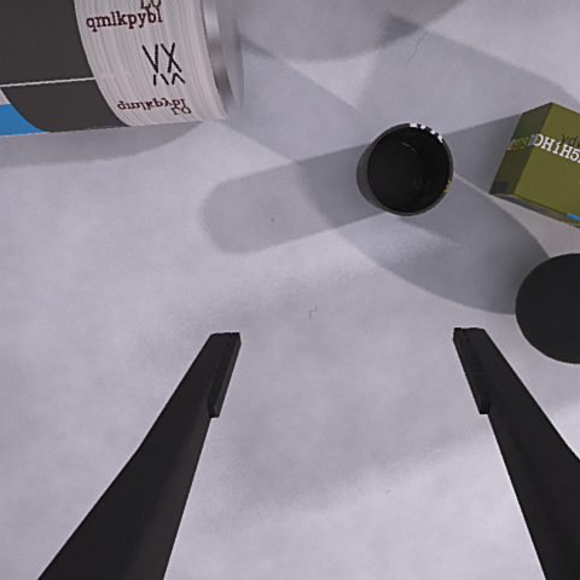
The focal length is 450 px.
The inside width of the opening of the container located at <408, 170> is 36 mm.
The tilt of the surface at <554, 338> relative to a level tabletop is 51°.
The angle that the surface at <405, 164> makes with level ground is 0°.
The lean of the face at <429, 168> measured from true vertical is 2°.
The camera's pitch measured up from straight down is 13°.
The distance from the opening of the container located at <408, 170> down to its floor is 47 mm.
